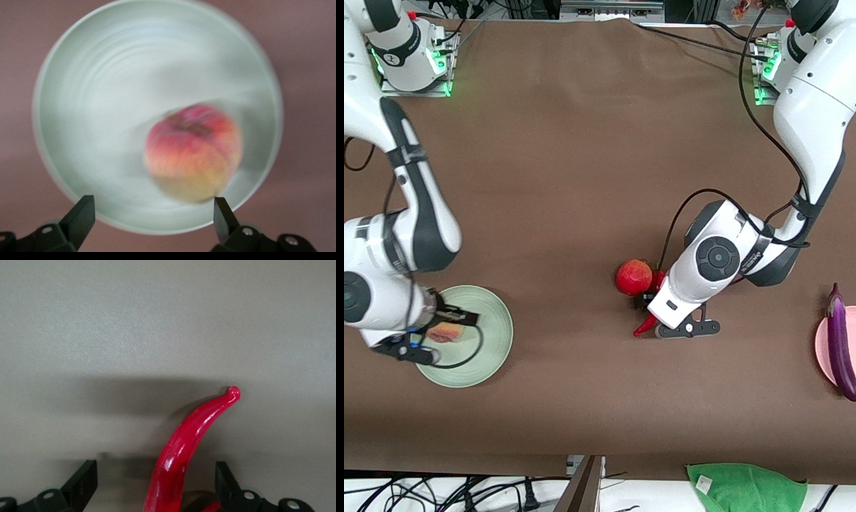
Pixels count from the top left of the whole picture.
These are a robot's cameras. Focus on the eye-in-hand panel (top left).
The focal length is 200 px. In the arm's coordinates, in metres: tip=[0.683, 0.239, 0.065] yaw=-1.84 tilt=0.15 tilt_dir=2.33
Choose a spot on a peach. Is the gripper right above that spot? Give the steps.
Peach: at (194, 152)
Where the gripper would land: (158, 190)
Error right in the picture ≈ 0.031 m
Error up in the picture ≈ 0.035 m
Picture right, in the arm's axes = (cos(yaw), sin(yaw)) = (cos(-1.84), sin(-1.84)) = (-0.266, -0.964)
Picture up, in the arm's axes = (-sin(yaw), cos(yaw)) = (0.964, -0.266)
Move = error right · picture right + error up · picture up = 0.031 · (-0.266, -0.964) + 0.035 · (0.964, -0.266) = (0.025, -0.039) m
Goal = tip + move = (0.683, 0.239) + (0.025, -0.039) = (0.708, 0.200) m
Length of the move = √(0.025² + (-0.039)²) = 0.046 m
Lined up (within 0.02 m)? 0.046 ≥ 0.02, so no
